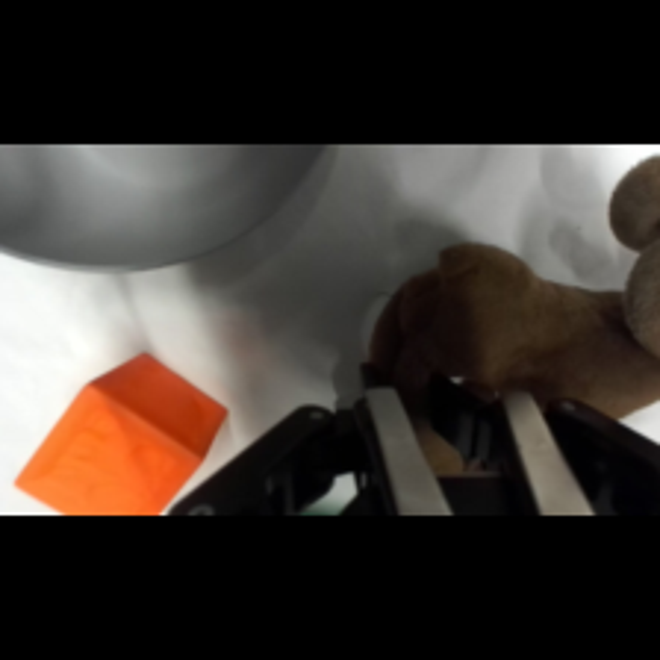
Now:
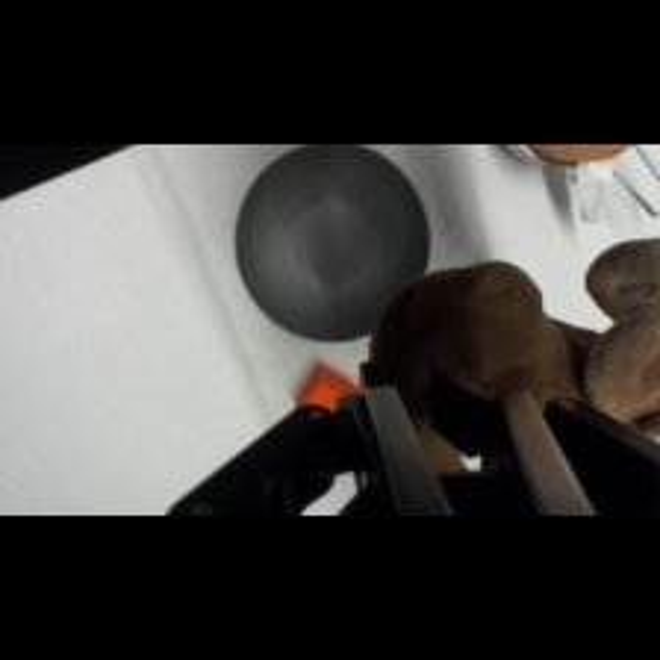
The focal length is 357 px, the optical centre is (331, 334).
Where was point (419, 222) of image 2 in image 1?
out of view
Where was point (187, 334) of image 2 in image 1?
out of view
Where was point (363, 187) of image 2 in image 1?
out of view
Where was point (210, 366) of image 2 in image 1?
out of view
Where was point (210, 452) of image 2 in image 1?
out of view
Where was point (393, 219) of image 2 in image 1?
out of view
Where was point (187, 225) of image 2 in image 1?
out of view
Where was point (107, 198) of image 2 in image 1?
out of view
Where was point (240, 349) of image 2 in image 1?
out of view
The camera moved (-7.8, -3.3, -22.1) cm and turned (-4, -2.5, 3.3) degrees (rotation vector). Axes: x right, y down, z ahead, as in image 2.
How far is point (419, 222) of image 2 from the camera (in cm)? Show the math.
Same point in image 1: out of view, so can't triangulate
Depth by eye ≈ 33.0 cm
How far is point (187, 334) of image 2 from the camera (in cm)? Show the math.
Same point in image 1: out of view, so can't triangulate
Depth by eye ≈ 39.8 cm
